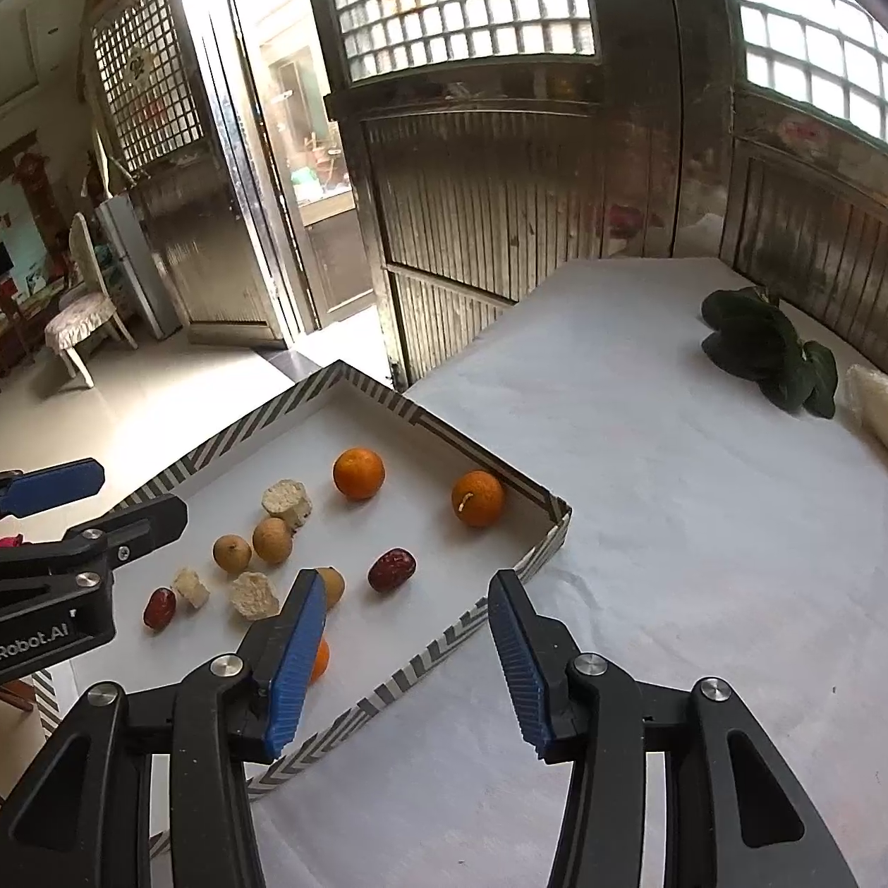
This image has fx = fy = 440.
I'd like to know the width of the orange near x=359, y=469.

I'd put it at 0.03 m.

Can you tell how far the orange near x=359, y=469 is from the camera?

Its depth is about 0.27 m.

